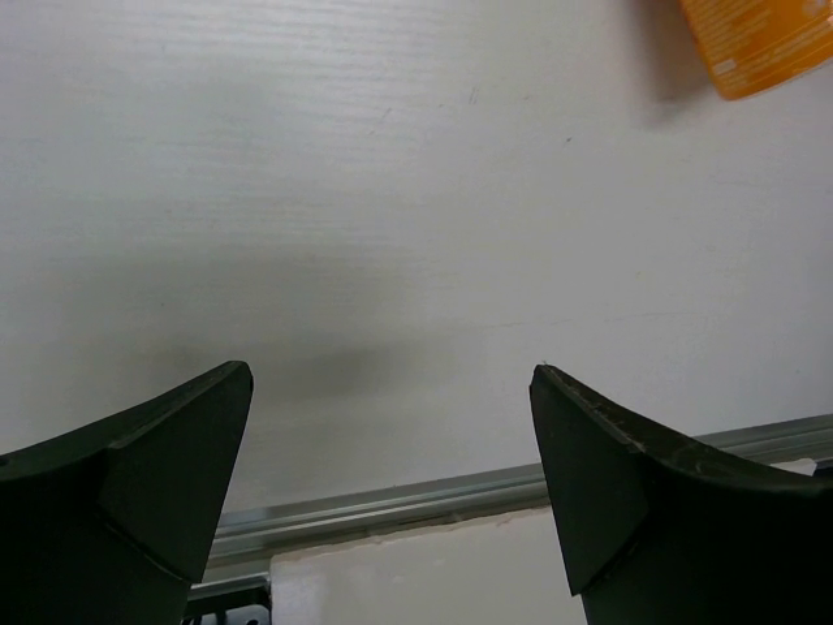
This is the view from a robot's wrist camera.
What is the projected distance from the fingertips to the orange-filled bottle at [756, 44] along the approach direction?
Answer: 11.6 centimeters
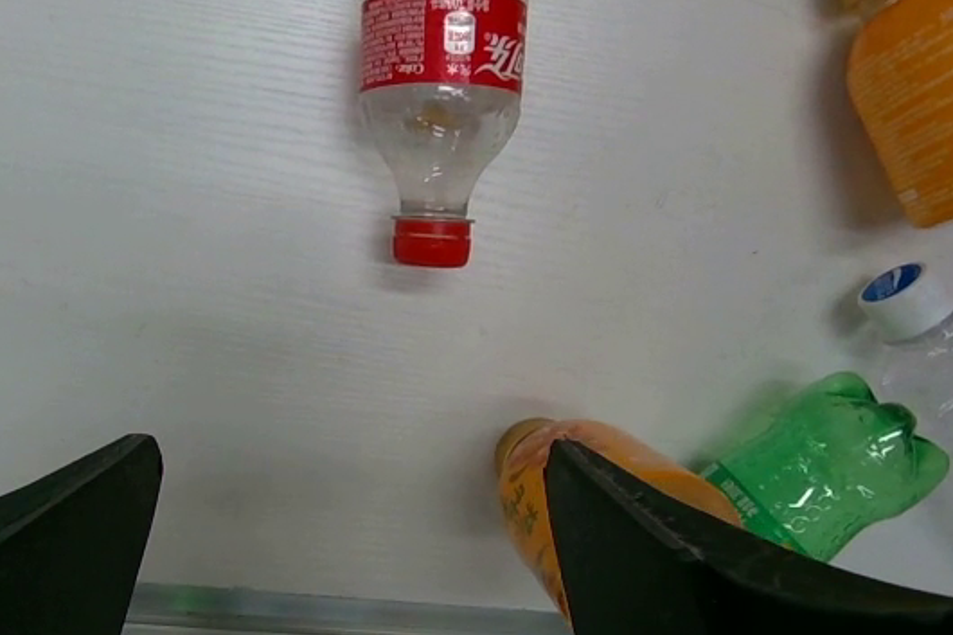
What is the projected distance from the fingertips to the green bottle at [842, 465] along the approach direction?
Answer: 7.1 centimeters
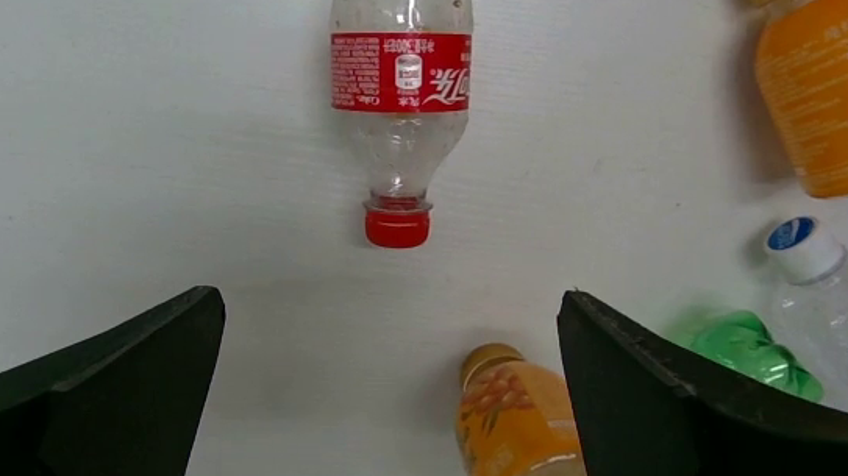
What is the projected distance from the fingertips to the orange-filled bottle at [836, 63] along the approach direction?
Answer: 14.6 centimeters
